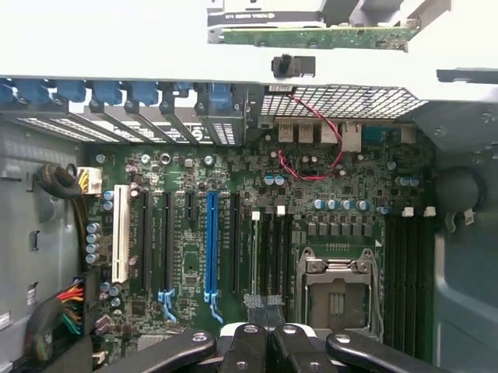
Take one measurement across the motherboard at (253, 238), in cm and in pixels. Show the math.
Actual span ~ 27.5 cm
Edges: (87, 252), (385, 227)
Span in the image = sqrt((385 - 87)**2 + (252 - 227)**2) = 299 px
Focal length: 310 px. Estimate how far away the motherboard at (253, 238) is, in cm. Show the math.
Depth = focal length * actual span / span in the image = 310 * 27.5 / 299 = 28.5 cm
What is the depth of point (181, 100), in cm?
17.7
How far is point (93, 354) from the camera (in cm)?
27.2
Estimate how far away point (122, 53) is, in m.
0.135
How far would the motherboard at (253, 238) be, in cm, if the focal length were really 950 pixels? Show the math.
Depth = focal length * actual span / span in the image = 950 * 27.5 / 299 = 87.4 cm
